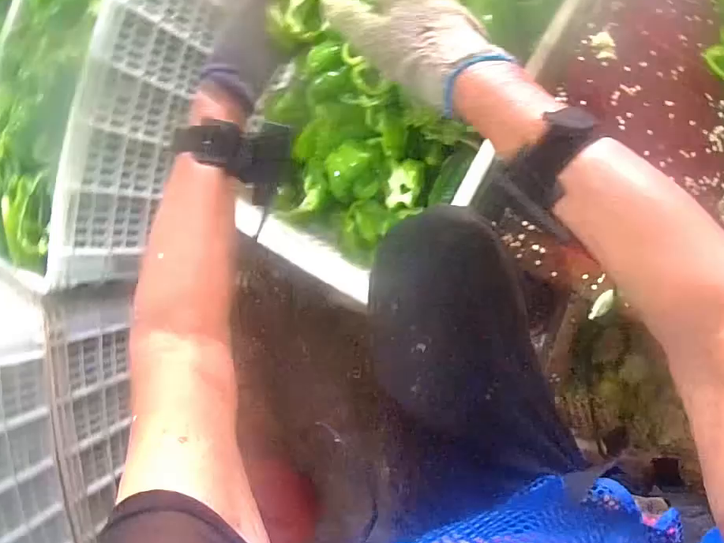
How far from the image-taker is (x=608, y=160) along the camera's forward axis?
0.736 feet

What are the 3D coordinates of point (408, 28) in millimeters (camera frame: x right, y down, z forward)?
(22, -152, 279)

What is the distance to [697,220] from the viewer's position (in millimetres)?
194

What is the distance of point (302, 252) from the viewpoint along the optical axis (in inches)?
22.75

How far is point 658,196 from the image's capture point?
20.4cm

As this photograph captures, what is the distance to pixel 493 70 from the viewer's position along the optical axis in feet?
0.852

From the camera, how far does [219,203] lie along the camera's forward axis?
1.233ft

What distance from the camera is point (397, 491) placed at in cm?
38.4

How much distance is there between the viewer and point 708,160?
338 millimetres

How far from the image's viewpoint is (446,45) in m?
0.269
